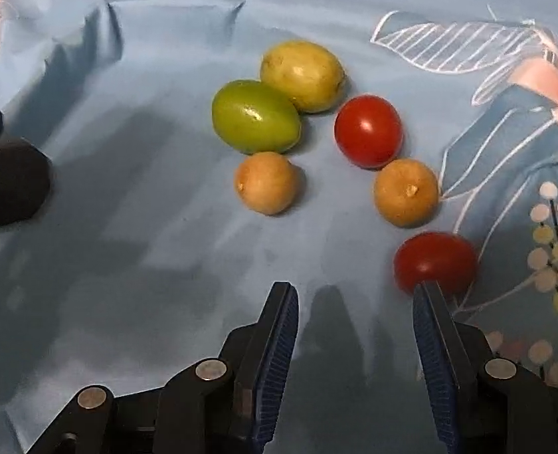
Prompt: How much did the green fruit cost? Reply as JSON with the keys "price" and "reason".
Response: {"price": null, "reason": "The photo does not show what the green fruit cost."}

Prompt: Need depth of pixel x=442, y=160 from the camera.
Response: Pixel x=442, y=160 sits about 178mm away.

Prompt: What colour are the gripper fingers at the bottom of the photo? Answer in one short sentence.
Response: The gripper fingers are black.

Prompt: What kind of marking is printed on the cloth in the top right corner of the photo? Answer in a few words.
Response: A white-outlined leaf shape with lines

